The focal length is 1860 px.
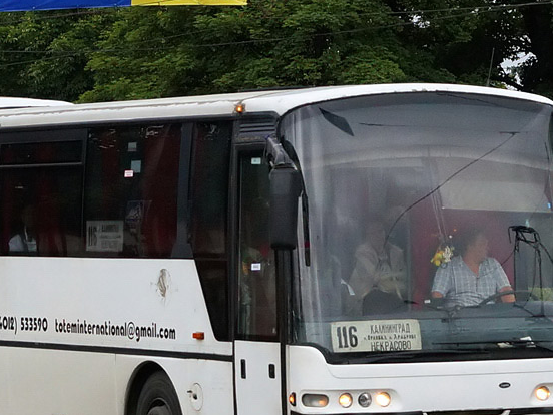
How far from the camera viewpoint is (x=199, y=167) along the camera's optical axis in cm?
1349

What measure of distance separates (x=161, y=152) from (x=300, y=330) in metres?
2.33

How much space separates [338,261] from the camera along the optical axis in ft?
40.4

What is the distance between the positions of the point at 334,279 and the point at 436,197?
0.96 m

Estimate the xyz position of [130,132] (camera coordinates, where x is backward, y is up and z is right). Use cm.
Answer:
(-1429, 57, -112)

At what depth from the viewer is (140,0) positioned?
32.9 meters

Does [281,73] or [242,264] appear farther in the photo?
[281,73]

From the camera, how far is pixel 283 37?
1613 inches

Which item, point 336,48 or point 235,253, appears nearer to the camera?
point 235,253

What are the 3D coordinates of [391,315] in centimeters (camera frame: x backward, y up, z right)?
(-1223, -70, 75)

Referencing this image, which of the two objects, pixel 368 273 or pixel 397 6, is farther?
pixel 397 6

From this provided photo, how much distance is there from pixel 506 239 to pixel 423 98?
3.70ft

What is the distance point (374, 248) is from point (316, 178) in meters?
0.61

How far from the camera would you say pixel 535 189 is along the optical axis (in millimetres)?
12987

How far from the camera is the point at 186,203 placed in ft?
44.3

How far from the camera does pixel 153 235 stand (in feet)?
45.4

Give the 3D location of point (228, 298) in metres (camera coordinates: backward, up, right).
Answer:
(-12.94, -0.63, -0.33)

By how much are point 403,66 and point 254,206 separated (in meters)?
28.3

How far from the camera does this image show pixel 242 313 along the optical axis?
12.8 metres

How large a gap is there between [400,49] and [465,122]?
2851cm

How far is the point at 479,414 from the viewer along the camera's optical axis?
1225cm
